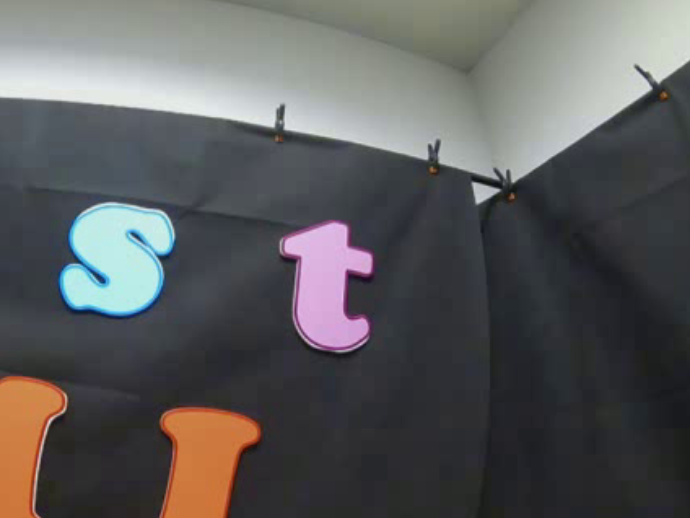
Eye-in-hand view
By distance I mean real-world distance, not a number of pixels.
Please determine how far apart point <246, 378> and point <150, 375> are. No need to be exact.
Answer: They're about 0.16 meters apart.
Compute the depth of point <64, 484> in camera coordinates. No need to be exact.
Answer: Depth: 0.67 meters.
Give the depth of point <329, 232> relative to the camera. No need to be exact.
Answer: The camera is 1.06 meters from point <329, 232>.
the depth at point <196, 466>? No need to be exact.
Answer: That's 0.76 meters.
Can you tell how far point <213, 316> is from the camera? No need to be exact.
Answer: It's roughly 0.88 meters from the lens.
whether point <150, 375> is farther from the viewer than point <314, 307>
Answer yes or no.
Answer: no
